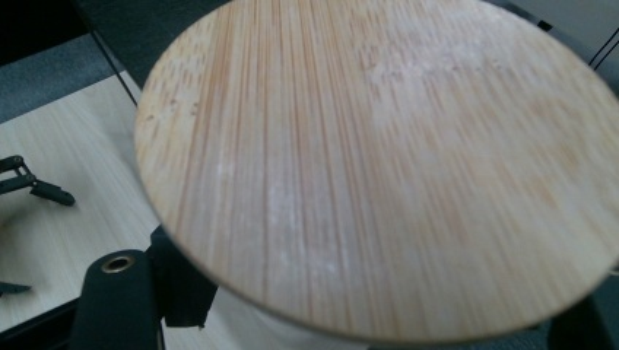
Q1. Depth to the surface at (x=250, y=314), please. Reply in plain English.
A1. Estimated at 12.7 inches.

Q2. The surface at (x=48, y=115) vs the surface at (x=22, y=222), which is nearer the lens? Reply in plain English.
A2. It looks like the surface at (x=22, y=222) is nearer.

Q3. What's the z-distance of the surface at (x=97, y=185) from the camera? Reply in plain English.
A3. Roughly 15.9 inches from the viewpoint.

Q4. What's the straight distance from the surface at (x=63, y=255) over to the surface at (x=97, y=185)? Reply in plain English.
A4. It comes to 3.6 inches.

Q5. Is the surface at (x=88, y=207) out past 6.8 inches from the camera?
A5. Yes

